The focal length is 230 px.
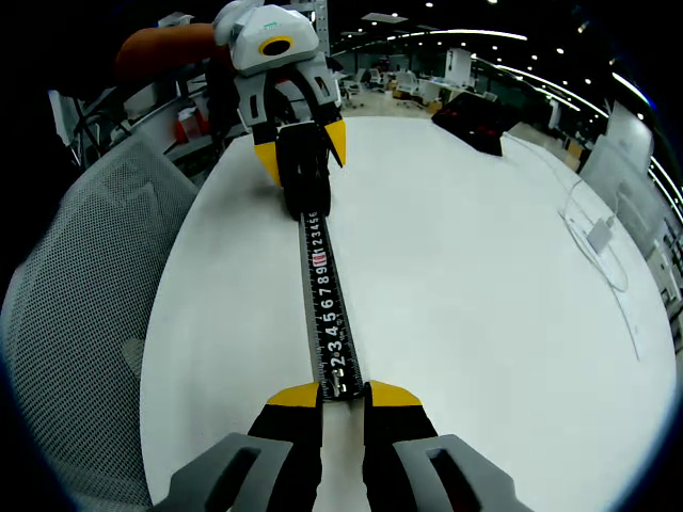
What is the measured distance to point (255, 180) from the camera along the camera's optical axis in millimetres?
288

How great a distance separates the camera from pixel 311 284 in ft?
0.54

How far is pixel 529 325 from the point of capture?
0.14 meters

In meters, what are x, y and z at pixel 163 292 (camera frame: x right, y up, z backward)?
(-0.177, -0.021, -0.170)

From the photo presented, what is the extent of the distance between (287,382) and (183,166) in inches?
66.29

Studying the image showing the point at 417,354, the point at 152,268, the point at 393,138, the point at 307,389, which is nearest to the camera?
the point at 307,389

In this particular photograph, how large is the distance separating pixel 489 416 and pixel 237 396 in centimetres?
16.7

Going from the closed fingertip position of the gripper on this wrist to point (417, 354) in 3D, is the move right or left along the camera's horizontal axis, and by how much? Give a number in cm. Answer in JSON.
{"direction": "right", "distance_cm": 4.5}

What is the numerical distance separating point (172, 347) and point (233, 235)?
12.9 cm

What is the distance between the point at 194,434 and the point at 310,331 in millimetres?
118

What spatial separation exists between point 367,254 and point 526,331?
0.15 meters

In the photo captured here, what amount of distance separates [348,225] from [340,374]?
0.14 metres

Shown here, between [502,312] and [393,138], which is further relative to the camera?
[393,138]

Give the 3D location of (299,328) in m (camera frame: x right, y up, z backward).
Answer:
(-0.031, -0.039, -0.151)

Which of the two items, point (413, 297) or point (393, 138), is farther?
point (393, 138)

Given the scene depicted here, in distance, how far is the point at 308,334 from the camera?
14.8 centimetres

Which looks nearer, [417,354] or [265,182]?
[417,354]

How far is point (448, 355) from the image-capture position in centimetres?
13.4

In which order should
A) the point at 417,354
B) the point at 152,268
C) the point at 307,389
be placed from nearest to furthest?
the point at 307,389
the point at 417,354
the point at 152,268

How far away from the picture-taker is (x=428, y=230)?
20.6cm

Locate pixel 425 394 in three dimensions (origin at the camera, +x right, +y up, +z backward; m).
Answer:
(0.051, -0.077, -0.120)

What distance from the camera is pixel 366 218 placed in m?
0.22

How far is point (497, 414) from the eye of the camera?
10.3 centimetres

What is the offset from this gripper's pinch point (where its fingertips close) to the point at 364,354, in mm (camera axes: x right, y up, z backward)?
(9, 8, -13)

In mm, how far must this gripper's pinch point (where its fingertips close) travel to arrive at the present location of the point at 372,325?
38

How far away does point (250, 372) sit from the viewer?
0.429 feet

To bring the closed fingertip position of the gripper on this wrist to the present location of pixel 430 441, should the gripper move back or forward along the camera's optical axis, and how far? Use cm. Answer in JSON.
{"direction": "back", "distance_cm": 7.5}
